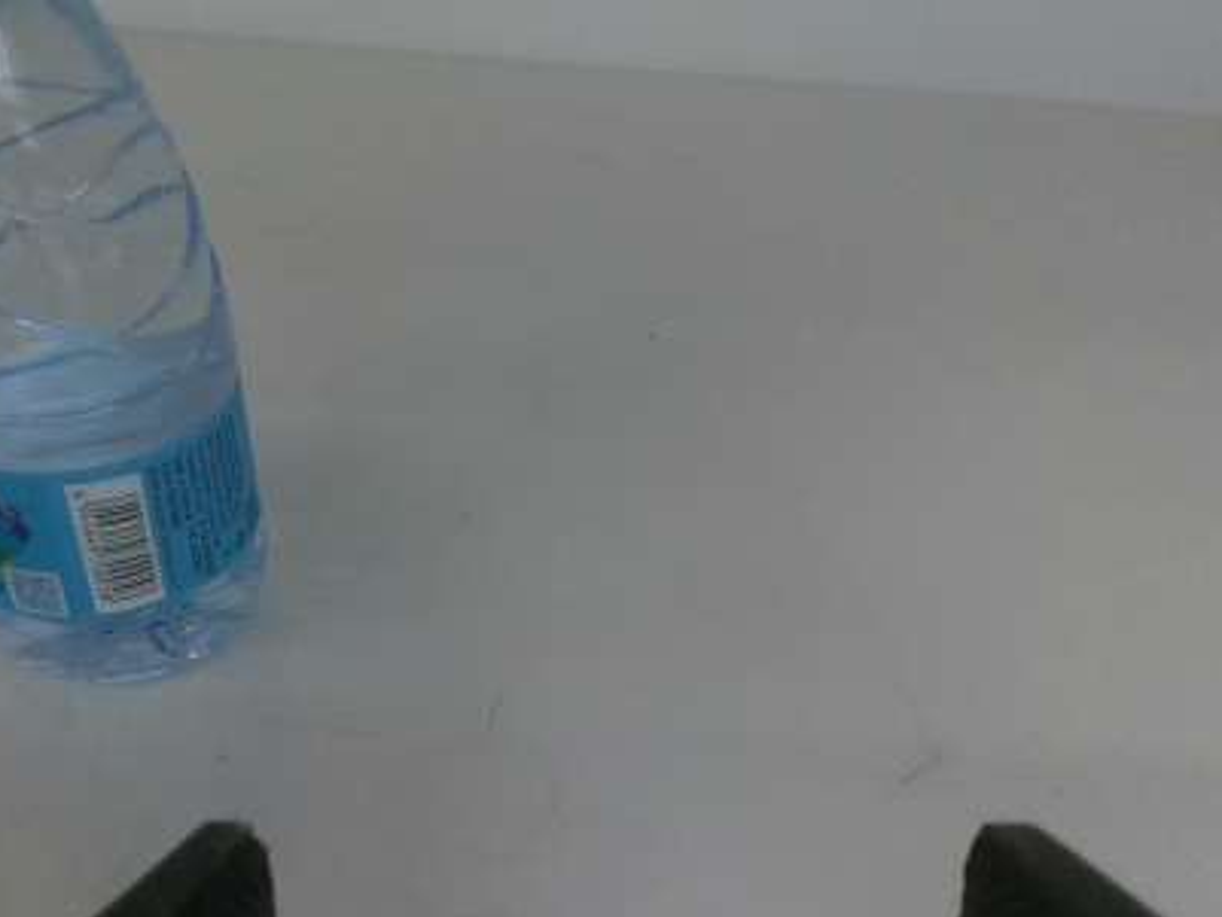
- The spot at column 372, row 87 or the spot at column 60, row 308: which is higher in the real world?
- The spot at column 60, row 308.
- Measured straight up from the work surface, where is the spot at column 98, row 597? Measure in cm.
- Around 2.9 cm.
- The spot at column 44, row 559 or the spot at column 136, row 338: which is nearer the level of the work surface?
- The spot at column 44, row 559.
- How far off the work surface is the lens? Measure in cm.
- Around 21.2 cm.
